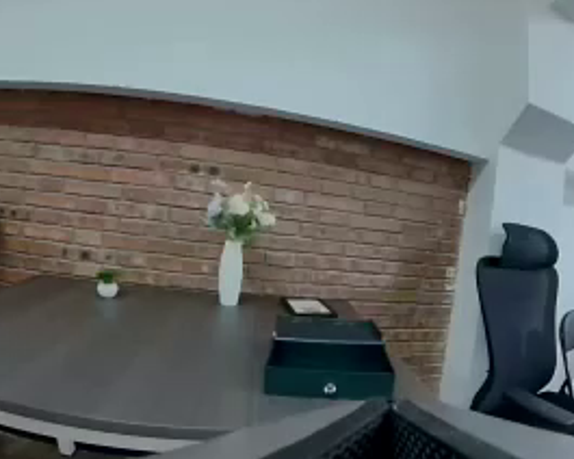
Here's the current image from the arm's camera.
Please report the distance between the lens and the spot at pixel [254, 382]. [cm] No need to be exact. 61 centimeters.
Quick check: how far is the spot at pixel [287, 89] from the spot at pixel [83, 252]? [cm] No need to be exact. 95 centimeters.
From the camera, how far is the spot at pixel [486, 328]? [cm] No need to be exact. 93 centimeters.
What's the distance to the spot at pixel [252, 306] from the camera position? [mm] 1108 millimeters.
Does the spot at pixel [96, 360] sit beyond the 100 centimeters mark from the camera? No.
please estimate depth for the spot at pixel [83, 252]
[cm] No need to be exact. 122 centimeters.
